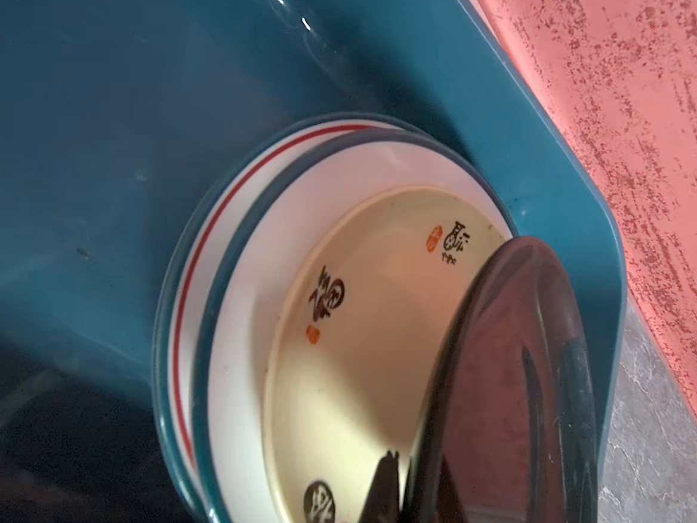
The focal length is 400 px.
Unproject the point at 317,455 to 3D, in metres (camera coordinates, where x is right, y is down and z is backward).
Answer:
(-0.010, 0.065, -0.150)

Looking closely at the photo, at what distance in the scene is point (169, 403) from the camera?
0.143 m

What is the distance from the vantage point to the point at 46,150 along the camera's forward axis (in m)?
0.156

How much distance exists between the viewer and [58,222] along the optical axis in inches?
6.17

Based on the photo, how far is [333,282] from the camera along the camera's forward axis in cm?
15.7

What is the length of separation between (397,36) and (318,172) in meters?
0.091

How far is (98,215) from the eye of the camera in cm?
16.2

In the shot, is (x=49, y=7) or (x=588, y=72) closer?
(x=49, y=7)

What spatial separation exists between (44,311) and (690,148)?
0.407 meters

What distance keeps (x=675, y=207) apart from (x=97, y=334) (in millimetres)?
419

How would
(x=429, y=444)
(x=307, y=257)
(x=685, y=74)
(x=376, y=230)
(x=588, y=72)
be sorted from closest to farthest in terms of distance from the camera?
(x=429, y=444)
(x=307, y=257)
(x=376, y=230)
(x=685, y=74)
(x=588, y=72)

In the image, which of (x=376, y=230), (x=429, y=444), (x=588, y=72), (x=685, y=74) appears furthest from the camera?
(x=588, y=72)

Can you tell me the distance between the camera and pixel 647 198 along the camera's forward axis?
1.086 feet

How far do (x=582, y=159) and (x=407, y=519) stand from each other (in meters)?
0.373

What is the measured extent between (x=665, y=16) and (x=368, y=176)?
0.840 feet

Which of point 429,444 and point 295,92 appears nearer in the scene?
point 429,444

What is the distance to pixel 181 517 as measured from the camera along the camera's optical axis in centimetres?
16.8

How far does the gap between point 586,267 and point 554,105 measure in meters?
0.166

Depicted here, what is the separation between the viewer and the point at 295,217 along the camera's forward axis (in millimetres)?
145

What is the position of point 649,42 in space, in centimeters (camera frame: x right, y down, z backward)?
(21.8, -14.8, -25.6)

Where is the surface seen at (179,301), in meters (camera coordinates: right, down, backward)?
(-0.055, 0.012, -0.146)

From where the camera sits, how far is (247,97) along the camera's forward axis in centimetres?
19.1

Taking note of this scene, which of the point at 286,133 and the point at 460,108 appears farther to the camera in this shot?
the point at 460,108
